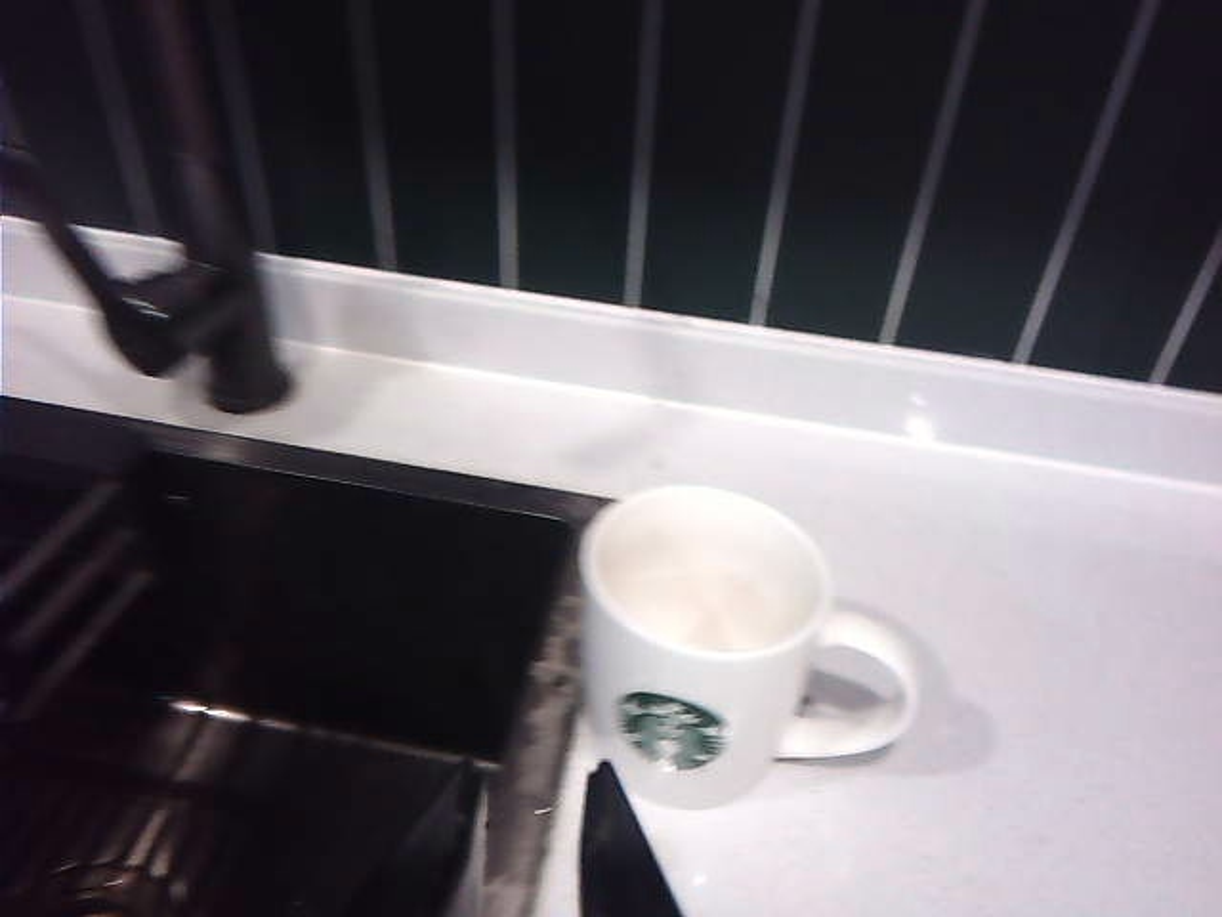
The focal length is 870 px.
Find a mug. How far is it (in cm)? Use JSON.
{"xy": [749, 625], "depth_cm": 32.7}
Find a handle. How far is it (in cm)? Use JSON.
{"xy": [812, 736], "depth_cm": 33.6}
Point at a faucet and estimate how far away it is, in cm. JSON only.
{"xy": [197, 306], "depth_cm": 45.1}
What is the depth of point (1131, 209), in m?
0.461
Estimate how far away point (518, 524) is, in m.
0.453
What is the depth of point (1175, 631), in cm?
42.6
